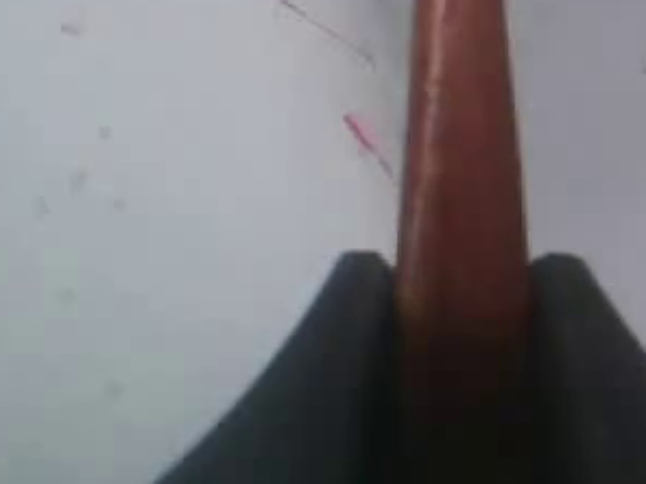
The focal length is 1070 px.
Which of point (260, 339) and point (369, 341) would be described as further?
point (260, 339)

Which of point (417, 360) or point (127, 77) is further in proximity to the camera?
point (127, 77)

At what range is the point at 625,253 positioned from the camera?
1.075ft

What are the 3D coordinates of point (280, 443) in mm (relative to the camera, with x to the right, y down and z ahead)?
(-3, 15, 84)

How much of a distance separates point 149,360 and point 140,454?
0.03m

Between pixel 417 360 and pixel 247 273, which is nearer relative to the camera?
pixel 417 360

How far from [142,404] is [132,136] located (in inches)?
3.02

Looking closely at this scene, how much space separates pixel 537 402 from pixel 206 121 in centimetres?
23.0

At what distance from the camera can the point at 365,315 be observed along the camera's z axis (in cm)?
10.4

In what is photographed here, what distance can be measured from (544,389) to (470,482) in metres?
0.01

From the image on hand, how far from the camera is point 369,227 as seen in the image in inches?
12.57

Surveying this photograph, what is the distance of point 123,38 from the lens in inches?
11.88

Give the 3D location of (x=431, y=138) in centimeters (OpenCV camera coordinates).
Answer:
(1.0, -1.0, 10.5)

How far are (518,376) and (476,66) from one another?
30mm

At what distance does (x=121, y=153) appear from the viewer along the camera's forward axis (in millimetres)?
309

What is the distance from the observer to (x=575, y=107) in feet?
1.04

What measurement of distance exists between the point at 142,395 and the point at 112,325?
0.02 metres

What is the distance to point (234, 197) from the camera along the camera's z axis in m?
0.31

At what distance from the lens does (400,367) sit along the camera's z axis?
0.324ft

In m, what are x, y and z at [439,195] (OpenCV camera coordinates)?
(0.011, -0.004, 0.105)

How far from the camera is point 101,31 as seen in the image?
30.1 centimetres
